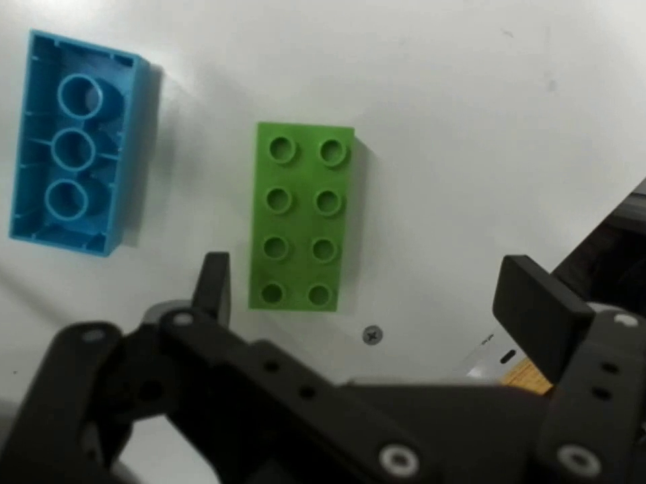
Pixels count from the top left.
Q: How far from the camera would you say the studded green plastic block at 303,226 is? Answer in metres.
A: 0.170 m
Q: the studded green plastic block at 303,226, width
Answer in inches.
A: 1.3 in
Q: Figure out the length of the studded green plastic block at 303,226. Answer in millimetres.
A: 65 mm
